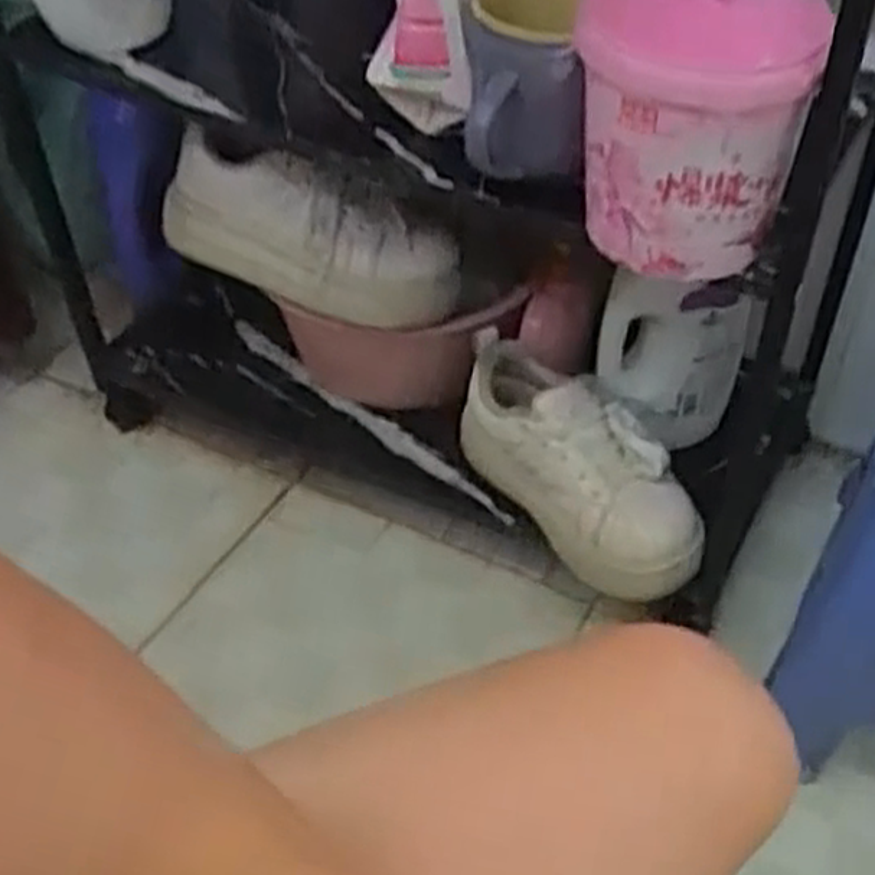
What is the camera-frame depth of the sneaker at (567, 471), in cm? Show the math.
Edges: (476, 354), (688, 581)
True span across the view ≈ 24.6 cm
Apparent span = √((688 − 476)² + (581 − 354)²) = 311 px
Focal length ≈ 1090 px
Depth = focal length × true span ÷ apparent span = 1090 × 24.6 ÷ 311 = 86.2 cm
